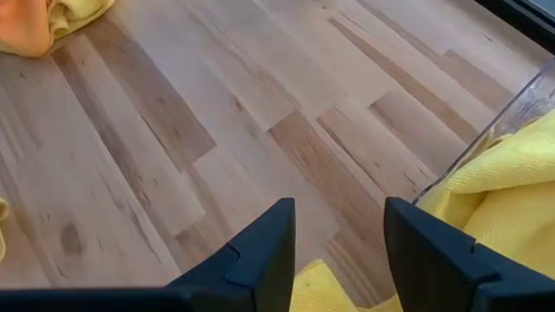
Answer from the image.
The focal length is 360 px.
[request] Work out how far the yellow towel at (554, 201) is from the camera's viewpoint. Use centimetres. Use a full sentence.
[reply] The yellow towel at (554, 201) is at a depth of 20.0 cm.
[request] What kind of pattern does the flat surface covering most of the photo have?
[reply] Wood-grain planks.
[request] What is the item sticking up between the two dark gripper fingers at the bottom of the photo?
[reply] A piece of yellow cloth.
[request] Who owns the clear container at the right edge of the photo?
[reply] Can't tell from the photo.
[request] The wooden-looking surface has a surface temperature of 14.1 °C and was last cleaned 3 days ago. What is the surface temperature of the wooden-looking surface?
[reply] Its surface temperature is 14.1 °C.
